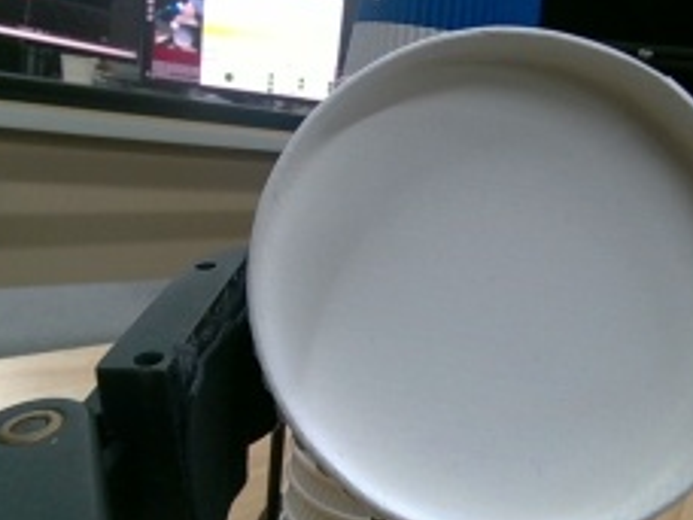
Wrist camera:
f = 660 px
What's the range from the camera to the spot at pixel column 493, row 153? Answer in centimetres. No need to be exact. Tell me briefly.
Around 8 centimeters.
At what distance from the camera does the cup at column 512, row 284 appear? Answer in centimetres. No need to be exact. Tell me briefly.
8 centimeters, roughly.
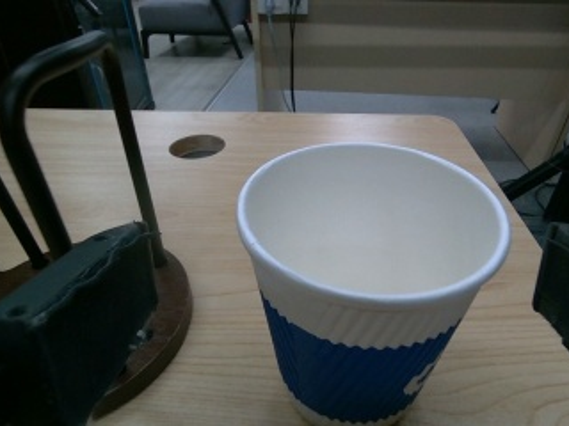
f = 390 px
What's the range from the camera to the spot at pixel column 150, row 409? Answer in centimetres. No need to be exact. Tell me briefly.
Around 16 centimeters.
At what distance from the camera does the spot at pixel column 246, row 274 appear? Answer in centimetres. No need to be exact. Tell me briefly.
22 centimeters, roughly.
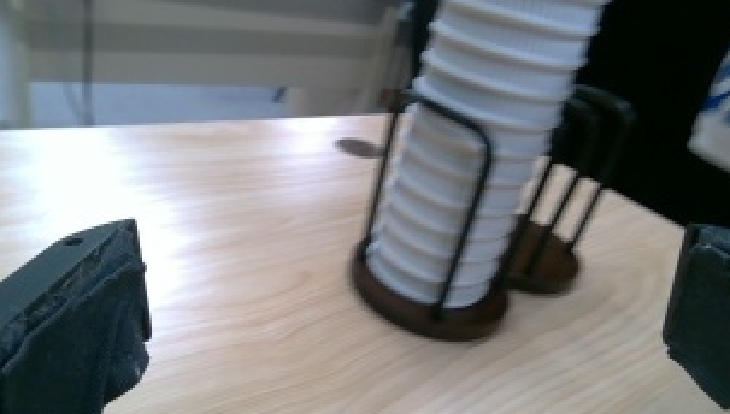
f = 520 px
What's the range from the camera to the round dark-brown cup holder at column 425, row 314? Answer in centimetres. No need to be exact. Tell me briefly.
Around 30 centimeters.
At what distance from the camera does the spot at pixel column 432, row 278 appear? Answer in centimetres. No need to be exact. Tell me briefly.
30 centimeters, roughly.
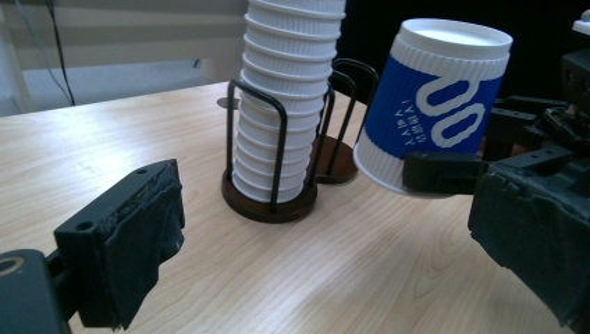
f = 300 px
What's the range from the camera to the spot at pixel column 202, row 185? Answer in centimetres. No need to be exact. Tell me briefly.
Around 33 centimeters.
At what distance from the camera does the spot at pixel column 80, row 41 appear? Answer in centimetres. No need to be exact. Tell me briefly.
127 centimeters, roughly.
